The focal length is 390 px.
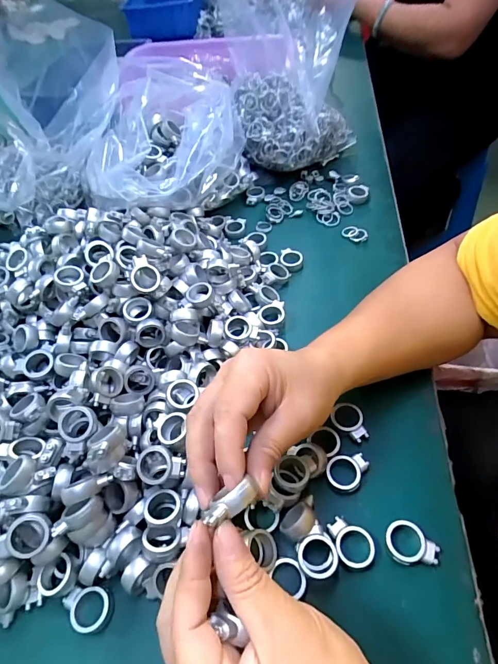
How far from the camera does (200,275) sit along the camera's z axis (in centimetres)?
38.8

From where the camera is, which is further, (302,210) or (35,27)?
(35,27)

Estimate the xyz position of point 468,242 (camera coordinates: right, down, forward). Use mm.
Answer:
(179, -73, 317)

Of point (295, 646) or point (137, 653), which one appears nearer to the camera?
point (295, 646)

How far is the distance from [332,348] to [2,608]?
0.281 meters

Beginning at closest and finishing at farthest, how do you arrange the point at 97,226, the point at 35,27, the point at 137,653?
1. the point at 137,653
2. the point at 97,226
3. the point at 35,27

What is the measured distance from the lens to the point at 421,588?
252 millimetres

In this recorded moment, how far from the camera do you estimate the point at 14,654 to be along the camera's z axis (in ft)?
0.830

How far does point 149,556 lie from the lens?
25.7 centimetres

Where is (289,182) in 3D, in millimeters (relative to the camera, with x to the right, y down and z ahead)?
(55, -204, 534)

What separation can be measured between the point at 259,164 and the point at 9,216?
0.347 metres

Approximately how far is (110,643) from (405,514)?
215 millimetres

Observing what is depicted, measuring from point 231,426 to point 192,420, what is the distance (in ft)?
0.093

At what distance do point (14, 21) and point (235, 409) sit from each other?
1.415 meters

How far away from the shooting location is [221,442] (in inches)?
8.31

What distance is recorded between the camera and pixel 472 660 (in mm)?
231

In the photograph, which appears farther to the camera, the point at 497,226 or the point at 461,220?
the point at 461,220

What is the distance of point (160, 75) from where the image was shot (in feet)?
1.509

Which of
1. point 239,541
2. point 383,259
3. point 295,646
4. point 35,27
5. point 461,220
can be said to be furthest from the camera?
point 461,220

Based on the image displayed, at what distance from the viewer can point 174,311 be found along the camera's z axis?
356 mm

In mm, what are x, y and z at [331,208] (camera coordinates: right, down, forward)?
(103, -155, 489)

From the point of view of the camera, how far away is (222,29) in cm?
81.3

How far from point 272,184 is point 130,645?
51.1 cm
